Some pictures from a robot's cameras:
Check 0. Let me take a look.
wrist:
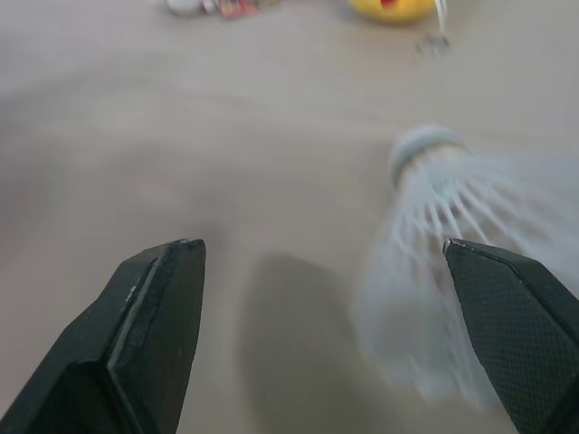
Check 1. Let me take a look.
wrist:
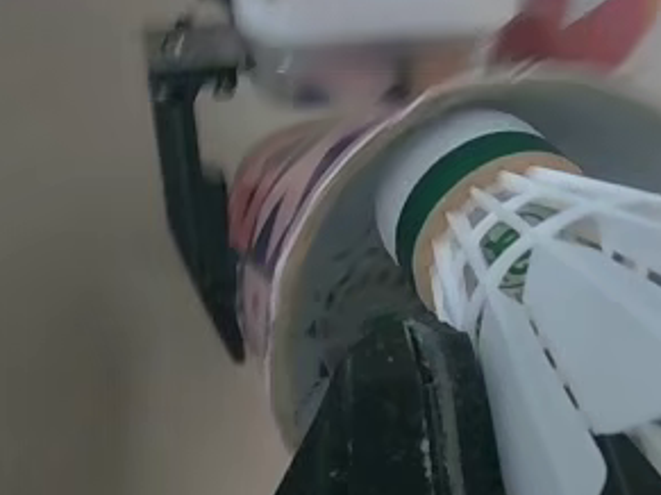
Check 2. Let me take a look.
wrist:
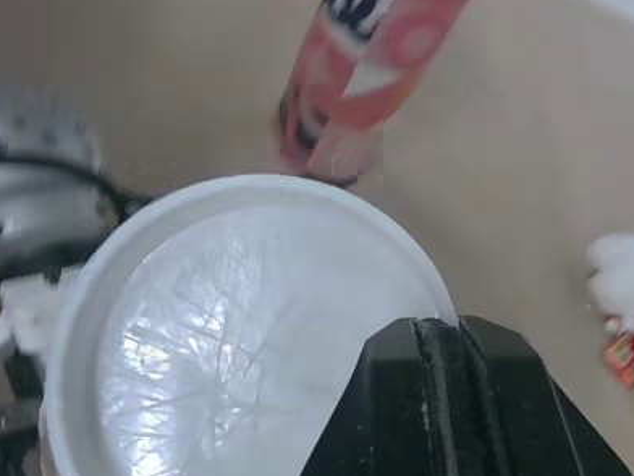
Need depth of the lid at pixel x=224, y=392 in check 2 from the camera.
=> Approximately 10.9 centimetres
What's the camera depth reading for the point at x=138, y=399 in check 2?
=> Approximately 11.0 centimetres
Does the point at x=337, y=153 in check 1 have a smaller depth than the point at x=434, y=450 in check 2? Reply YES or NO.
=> NO
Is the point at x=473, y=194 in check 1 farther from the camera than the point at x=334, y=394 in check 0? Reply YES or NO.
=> YES
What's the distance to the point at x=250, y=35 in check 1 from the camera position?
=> Approximately 15.0 centimetres
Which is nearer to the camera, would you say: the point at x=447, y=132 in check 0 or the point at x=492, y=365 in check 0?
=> The point at x=492, y=365 in check 0
